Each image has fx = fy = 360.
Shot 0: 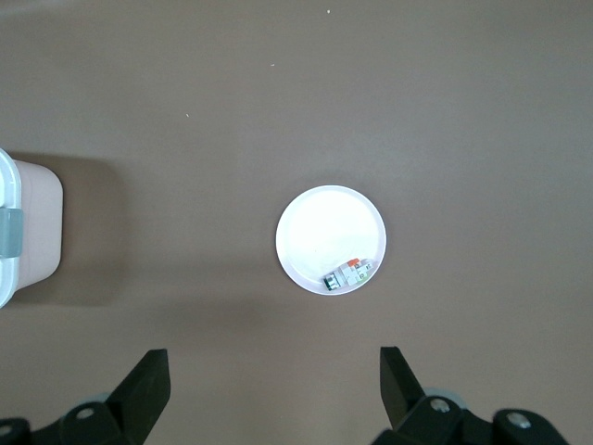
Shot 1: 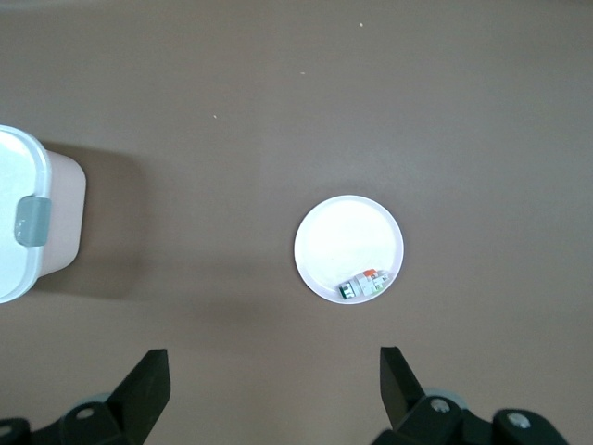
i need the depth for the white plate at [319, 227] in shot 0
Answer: 613 millimeters
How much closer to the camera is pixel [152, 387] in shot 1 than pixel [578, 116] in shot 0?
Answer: 473 millimeters
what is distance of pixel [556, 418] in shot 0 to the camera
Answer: 633 millimeters
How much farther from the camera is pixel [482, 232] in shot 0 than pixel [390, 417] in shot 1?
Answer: 486 millimeters
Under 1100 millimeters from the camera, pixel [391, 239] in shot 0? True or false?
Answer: true
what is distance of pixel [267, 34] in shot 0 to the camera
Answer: 601 millimeters
